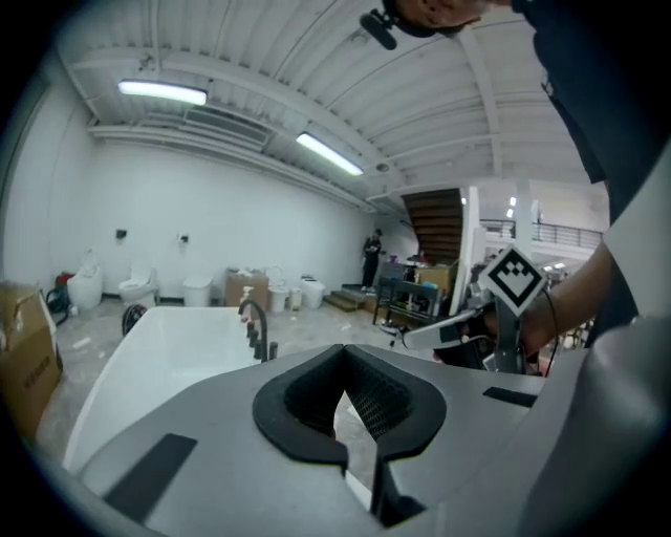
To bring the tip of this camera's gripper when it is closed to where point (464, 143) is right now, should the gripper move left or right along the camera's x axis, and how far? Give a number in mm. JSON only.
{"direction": "right", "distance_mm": 1757}

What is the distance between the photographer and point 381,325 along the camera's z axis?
8.350 feet

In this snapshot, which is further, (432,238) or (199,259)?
(432,238)

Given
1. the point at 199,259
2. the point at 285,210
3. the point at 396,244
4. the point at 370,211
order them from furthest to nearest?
the point at 396,244, the point at 370,211, the point at 285,210, the point at 199,259

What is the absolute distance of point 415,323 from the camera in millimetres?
2573

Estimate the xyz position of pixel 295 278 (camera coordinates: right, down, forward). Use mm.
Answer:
(-980, 234, 3470)

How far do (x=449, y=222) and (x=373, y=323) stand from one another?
9.289 feet

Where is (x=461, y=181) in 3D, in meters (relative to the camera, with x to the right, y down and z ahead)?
(2.087, -1.466, 2.100)

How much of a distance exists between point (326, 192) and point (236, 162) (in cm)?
201.1

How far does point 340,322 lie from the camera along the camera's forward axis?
269.7 cm

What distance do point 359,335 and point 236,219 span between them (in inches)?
114.20

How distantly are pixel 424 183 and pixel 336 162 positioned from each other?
1.718 m

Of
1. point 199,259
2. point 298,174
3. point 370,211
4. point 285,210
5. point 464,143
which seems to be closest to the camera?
point 464,143

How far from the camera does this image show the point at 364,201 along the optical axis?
3911 millimetres

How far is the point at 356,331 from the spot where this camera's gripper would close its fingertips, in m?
2.503

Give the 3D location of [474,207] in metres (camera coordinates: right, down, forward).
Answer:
(2.671, -1.204, 2.453)

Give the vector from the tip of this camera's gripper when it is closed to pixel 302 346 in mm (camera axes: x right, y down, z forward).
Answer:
(-449, 901, 1671)

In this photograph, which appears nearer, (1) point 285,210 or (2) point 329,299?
(1) point 285,210

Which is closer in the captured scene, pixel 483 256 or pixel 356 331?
pixel 356 331

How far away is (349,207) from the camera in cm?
427.6

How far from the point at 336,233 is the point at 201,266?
10.055ft

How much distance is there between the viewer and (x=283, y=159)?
2.828 metres

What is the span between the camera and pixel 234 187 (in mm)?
2401

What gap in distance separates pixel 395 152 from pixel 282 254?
2869 mm

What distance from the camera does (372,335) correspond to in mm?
2356

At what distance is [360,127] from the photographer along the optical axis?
1.827 m

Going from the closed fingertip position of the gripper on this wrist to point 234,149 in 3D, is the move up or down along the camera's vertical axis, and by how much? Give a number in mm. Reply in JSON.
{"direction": "up", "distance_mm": 1927}
